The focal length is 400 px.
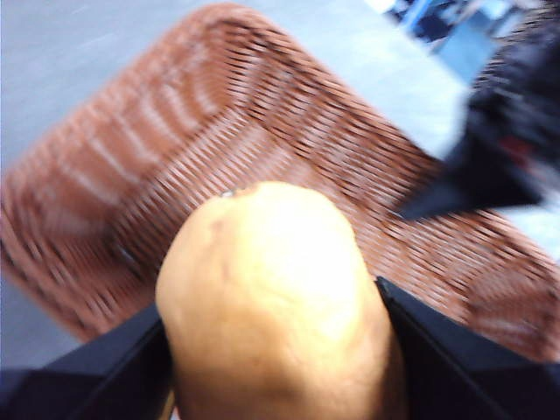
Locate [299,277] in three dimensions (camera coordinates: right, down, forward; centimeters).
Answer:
(0.3, 1.6, 9.5)

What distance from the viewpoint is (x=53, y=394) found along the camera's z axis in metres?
0.079

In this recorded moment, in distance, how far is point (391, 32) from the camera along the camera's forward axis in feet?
2.574

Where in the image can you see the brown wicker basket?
[220,114]

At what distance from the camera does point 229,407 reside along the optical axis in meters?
0.100

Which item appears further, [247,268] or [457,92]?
[457,92]

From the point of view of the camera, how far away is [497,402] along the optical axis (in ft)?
0.289

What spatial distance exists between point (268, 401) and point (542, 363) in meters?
0.060

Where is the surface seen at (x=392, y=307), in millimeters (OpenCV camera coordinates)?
(34, 31, 129)

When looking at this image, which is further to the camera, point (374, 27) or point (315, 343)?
point (374, 27)

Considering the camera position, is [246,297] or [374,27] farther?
[374,27]

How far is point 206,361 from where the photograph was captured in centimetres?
9.9

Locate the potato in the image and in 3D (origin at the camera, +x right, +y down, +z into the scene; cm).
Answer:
[276, 289], at (-0.2, 1.8, 9.3)

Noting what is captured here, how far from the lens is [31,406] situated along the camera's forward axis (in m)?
0.073

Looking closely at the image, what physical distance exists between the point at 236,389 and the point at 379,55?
0.726 metres

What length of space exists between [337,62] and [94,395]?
653 millimetres

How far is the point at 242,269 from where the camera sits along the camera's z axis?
0.311 ft

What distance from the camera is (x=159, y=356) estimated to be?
0.391 ft

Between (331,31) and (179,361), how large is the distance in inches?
27.89
